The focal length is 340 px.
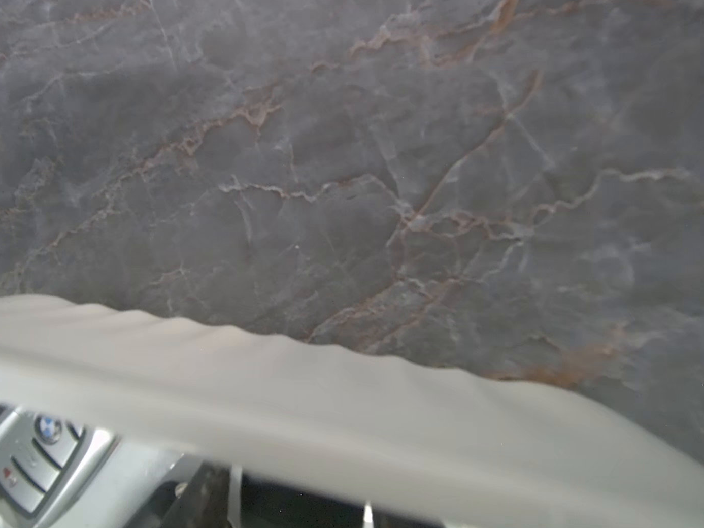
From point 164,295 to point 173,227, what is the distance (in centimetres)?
2.2

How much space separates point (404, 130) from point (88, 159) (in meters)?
0.105

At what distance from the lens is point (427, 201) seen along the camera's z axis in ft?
0.322

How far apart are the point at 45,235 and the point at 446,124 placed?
13.8 centimetres

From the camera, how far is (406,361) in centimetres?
10.1

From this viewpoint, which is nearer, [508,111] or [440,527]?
[440,527]

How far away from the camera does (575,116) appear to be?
94 millimetres

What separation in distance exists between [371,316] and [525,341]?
0.040 m

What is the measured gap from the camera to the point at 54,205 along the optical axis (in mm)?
107

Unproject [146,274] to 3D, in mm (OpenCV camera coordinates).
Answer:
(-70, 4, 106)

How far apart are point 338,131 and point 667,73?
78 mm

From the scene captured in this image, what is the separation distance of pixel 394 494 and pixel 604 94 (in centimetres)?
10.1

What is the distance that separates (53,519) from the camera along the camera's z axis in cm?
10.4

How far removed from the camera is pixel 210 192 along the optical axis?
0.336 feet

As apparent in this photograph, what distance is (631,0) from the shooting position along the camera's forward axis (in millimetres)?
91

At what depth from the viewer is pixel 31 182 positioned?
10.7 centimetres

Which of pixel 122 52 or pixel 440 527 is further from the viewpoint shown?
pixel 122 52

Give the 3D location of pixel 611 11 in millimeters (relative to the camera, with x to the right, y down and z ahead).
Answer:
(61, -57, 92)

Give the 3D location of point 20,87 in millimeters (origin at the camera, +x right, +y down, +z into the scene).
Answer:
(-118, -59, 104)

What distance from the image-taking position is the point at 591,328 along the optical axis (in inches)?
3.85
